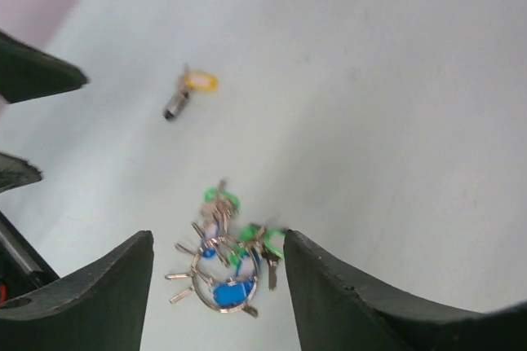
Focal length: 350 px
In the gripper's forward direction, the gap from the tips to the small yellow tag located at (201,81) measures 14 in.
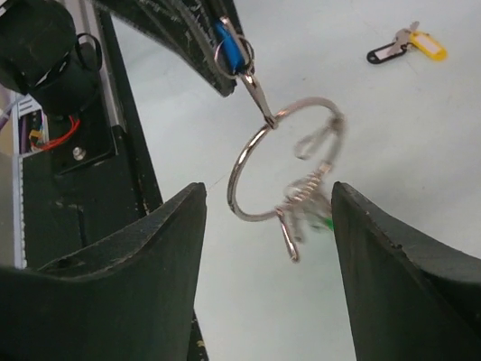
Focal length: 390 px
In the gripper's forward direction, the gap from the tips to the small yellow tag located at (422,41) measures 12 in.
